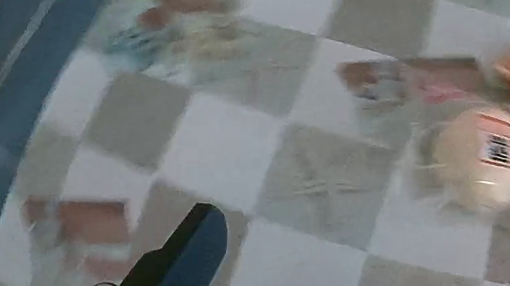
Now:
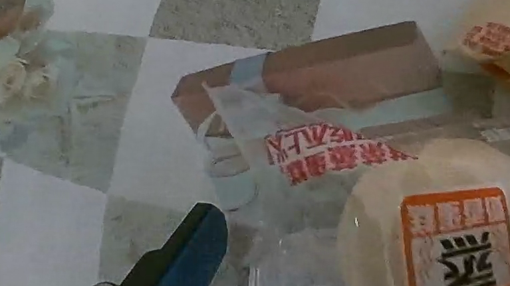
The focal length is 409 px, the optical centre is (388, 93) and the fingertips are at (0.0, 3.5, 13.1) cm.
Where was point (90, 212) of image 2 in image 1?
[269, 130]
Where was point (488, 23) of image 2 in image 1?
out of view
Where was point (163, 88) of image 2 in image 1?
[327, 66]
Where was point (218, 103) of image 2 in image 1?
[366, 81]
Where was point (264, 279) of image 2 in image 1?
[383, 174]
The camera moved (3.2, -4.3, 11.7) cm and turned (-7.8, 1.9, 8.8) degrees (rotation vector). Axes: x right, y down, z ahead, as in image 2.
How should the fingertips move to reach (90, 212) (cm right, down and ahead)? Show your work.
Match in image 1: (269, 130)
Lens distortion: too large to triangulate
Depth ≈ 11.5 cm
Right of the camera ≈ -10.8 cm
Down from the camera ≈ 4.3 cm
From the fingertips = (right, down, depth) - fingertips = (-10.8, 4.3, 11.5) - (0.0, 3.5, 13.1) = (-10.8, 0.8, -1.6) cm
Between the fingers? no
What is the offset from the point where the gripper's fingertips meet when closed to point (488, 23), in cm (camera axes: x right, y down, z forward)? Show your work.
Match in image 1: out of view, so can't triangulate
Depth ≈ 11.2 cm
Right of the camera = (x - centre x) * depth / focal length = (488 - 388) * 11.2 / 409 = 2.7 cm
Down from the camera = (y - centre y) * depth / focal length = (23 - 93) * 11.2 / 409 = -1.9 cm
From the fingertips = (right, down, depth) - fingertips = (2.7, -1.9, 11.2) - (0.0, 3.5, 13.1) = (2.7, -5.4, -1.9) cm
Between the fingers? no
